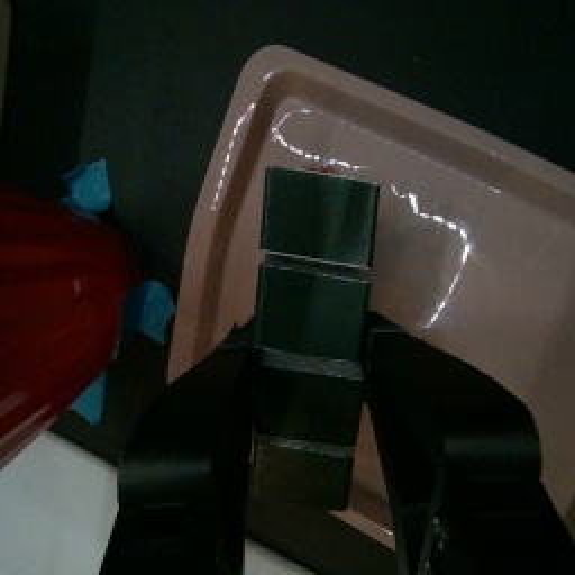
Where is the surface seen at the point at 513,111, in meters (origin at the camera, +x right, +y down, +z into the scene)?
(0.104, -0.061, 0.162)

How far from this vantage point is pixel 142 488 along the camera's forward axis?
0.07 m

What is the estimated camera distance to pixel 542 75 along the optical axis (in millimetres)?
159

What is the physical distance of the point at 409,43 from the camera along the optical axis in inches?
6.62

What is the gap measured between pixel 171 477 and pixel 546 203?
177 millimetres

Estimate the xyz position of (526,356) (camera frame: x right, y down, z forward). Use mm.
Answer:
(114, 25, 168)

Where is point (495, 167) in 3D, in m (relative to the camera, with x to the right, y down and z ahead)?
(0.094, -0.040, 0.159)

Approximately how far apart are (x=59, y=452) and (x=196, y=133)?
0.546ft

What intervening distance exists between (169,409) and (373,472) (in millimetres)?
133

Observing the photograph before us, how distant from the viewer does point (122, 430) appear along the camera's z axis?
0.672 ft

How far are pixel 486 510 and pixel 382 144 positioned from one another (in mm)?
134

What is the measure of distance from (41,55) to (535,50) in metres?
0.26

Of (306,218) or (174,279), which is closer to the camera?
(306,218)

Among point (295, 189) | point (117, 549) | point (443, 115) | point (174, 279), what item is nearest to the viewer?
point (117, 549)

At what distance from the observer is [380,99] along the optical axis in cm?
16.1

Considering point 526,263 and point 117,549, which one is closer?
point 117,549

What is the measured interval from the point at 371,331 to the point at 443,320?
0.244 feet

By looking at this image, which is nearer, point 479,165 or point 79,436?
point 479,165

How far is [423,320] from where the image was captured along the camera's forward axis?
175 mm

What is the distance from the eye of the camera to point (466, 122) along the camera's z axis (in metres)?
0.17

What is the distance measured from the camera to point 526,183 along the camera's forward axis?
158 mm

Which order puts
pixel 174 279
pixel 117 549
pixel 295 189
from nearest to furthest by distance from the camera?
pixel 117 549 < pixel 295 189 < pixel 174 279

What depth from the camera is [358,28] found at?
172mm
